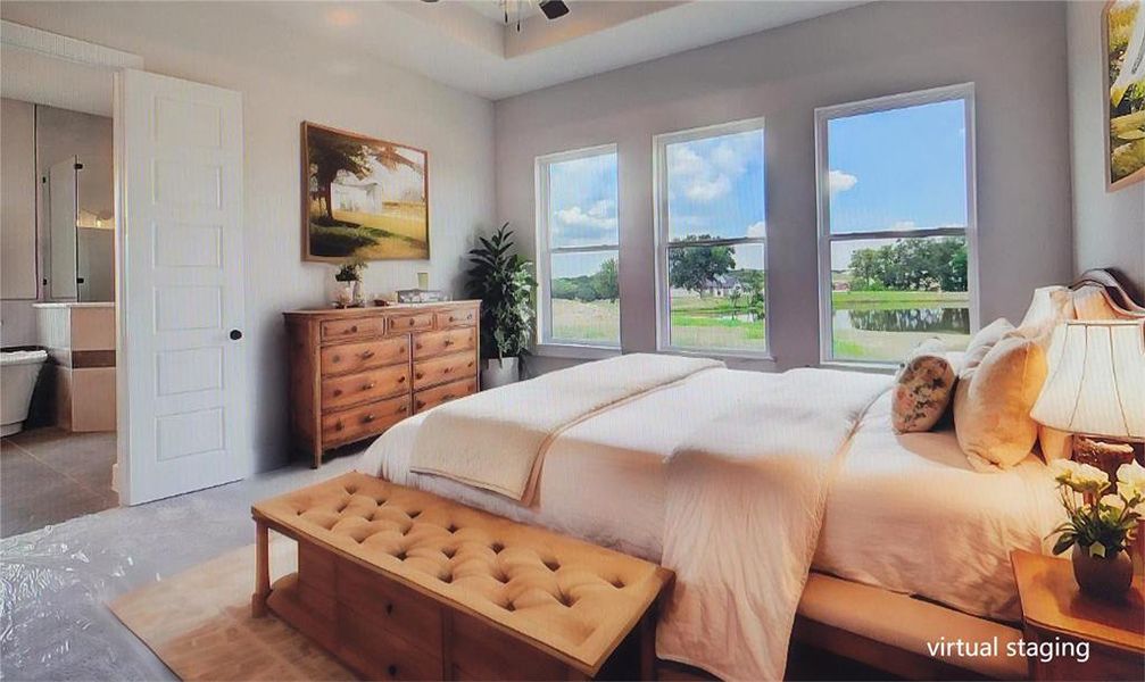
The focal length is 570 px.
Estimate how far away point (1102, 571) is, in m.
1.208
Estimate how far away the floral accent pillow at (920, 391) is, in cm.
189.8
